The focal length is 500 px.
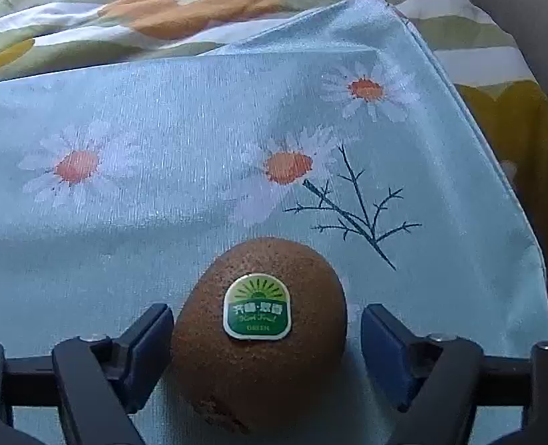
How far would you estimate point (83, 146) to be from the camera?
233 millimetres

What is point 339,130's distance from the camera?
0.782ft

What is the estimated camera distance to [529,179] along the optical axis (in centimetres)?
48.3

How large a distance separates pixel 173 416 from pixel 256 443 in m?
0.03

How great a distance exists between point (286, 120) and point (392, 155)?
0.06 meters

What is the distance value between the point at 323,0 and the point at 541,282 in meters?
0.66

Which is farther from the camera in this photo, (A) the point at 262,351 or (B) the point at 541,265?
(B) the point at 541,265

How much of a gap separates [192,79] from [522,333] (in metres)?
0.21

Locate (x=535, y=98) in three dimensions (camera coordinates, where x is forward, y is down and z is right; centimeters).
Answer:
(50.0, -13.8, 29.9)

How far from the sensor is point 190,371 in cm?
12.1

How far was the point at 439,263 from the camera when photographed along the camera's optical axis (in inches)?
7.31

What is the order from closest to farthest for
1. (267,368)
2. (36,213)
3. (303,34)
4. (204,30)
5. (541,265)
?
(267,368) < (541,265) < (36,213) < (303,34) < (204,30)

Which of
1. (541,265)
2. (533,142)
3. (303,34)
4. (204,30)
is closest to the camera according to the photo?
(541,265)

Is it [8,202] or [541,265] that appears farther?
[8,202]

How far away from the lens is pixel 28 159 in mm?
228

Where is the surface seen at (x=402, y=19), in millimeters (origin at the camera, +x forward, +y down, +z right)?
(289, -128, 82)

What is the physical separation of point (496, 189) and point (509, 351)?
6.9cm

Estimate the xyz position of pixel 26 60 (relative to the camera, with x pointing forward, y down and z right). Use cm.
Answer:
(58.6, -21.6, -33.3)

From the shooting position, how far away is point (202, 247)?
193mm

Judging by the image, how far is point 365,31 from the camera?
0.975ft

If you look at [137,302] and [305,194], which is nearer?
[137,302]

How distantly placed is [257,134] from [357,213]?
0.07m

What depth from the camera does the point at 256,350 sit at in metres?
0.12
